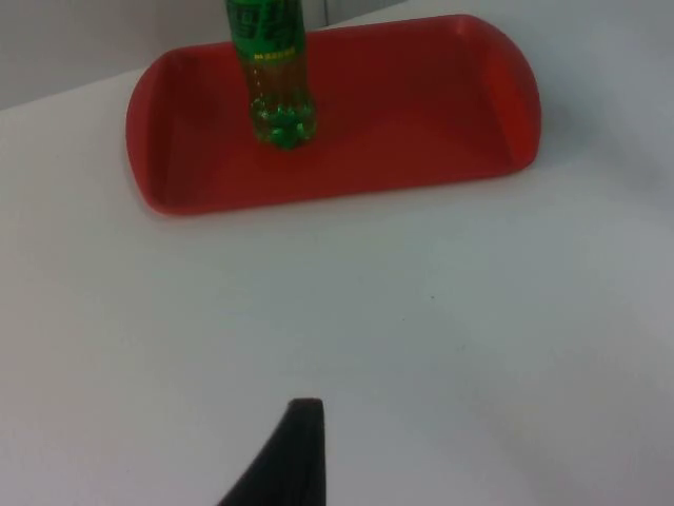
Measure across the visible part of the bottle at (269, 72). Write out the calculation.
Physical size ≈ 5.2 cm
Edge pixels: (246, 76), (305, 68)
Size in the image = √((305 − 246)² + (76 − 68)²) = 60 px
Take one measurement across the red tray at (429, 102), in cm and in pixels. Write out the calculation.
Physical size ≈ 38.2 cm
Edge pixels: (126, 138), (536, 88)
Size in the image = √((536 − 126)² + (138 − 88)²) = 413 px
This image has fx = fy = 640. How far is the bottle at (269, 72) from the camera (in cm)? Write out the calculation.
Distance = focal length × physical size / size in the image = 640 × 5.2 / 60 = 55.5 cm
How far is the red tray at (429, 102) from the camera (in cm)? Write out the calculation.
Distance = focal length × physical size / size in the image = 640 × 38.2 / 413 = 59.2 cm
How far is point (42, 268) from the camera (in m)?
0.540
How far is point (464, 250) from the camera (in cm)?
52.4
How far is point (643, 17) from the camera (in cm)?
72.6
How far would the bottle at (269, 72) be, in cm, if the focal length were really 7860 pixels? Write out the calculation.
Distance = focal length × physical size / size in the image = 7860 × 5.2 / 60 = 681.2 cm
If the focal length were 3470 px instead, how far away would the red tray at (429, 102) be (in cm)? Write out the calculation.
Distance = focal length × physical size / size in the image = 3470 × 38.2 / 413 = 321.0 cm
